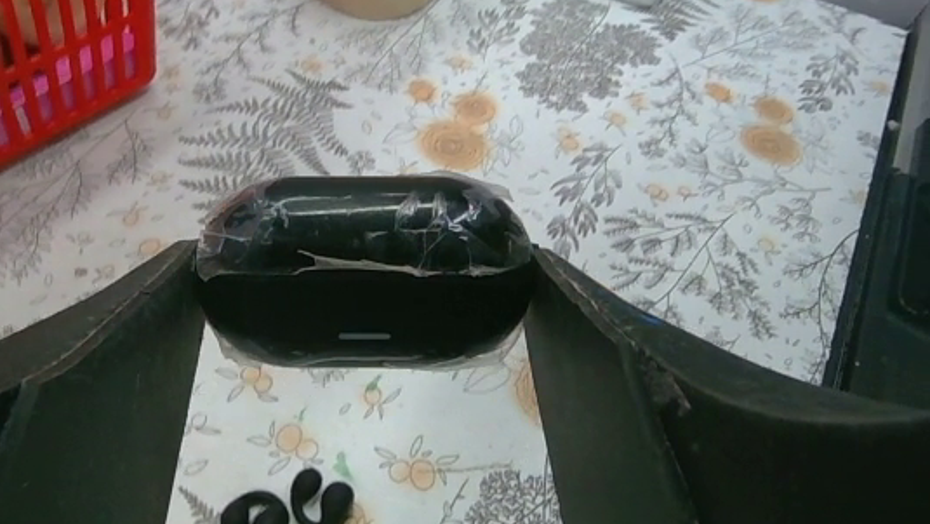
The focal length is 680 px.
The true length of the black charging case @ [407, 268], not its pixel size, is 6.4 cm.
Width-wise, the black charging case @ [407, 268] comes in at 3.6 cm.
